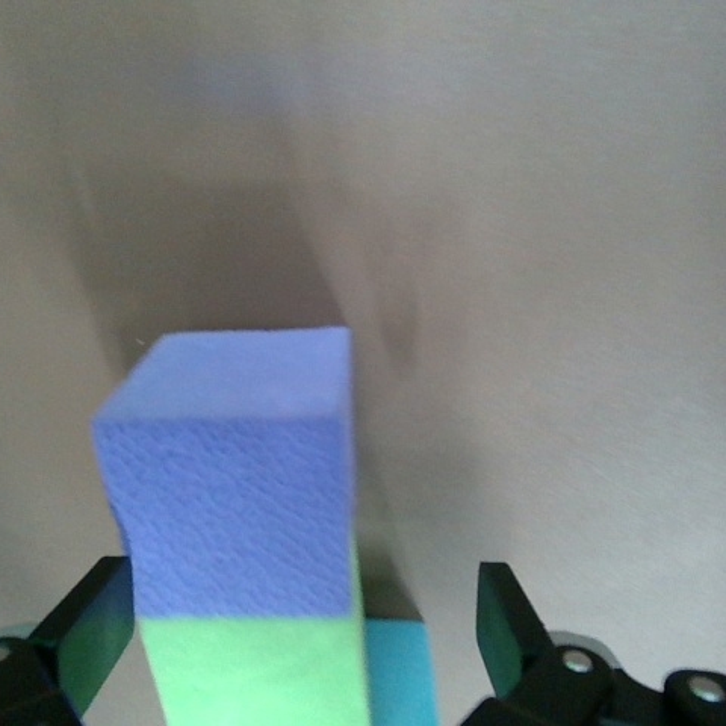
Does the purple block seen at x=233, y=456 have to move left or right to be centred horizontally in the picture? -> right
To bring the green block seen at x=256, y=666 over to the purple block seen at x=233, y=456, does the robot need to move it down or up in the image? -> up
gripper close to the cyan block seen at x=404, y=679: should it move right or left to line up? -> right
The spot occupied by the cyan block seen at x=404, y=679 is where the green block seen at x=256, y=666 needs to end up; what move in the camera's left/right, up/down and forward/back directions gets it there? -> right: 0.049m / down: 0.040m / forward: 0.068m
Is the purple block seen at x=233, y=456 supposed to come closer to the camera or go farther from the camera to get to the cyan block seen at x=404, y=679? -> farther
